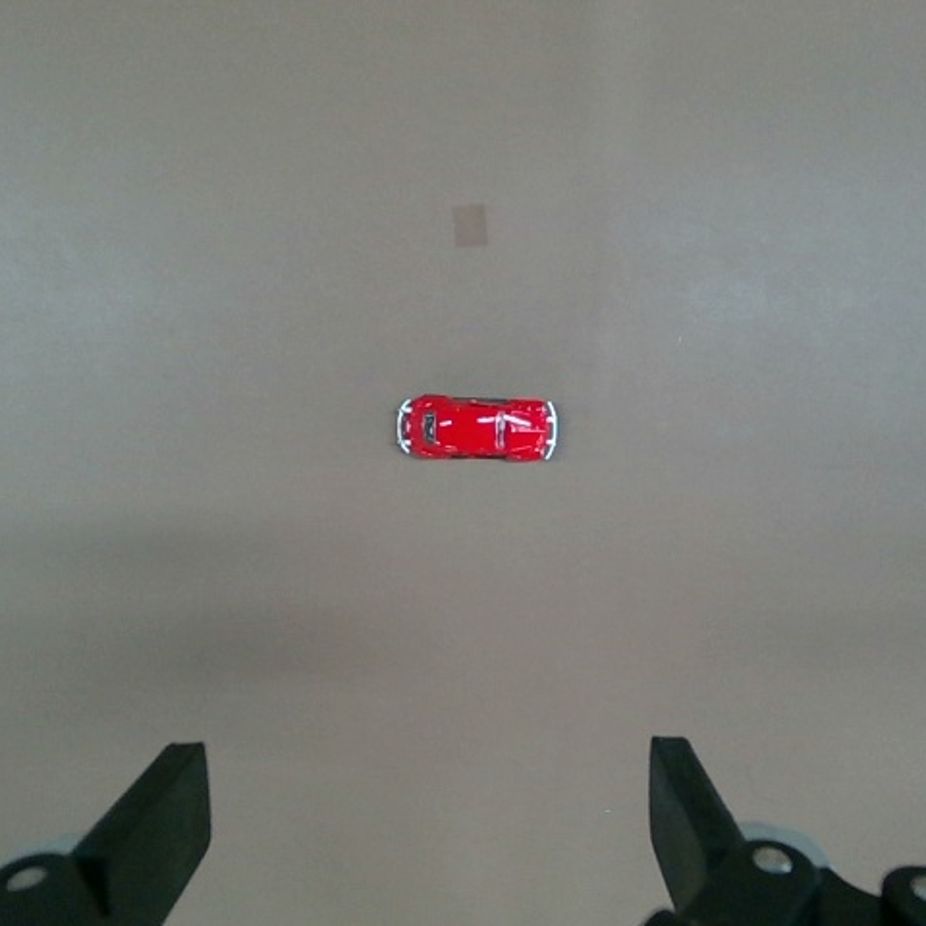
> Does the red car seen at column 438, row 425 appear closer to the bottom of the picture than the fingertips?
no
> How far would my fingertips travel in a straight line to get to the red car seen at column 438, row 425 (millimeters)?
392
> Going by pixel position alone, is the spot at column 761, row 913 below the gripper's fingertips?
yes
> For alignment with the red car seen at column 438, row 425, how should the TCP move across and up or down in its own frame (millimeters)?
21 left, 62 up
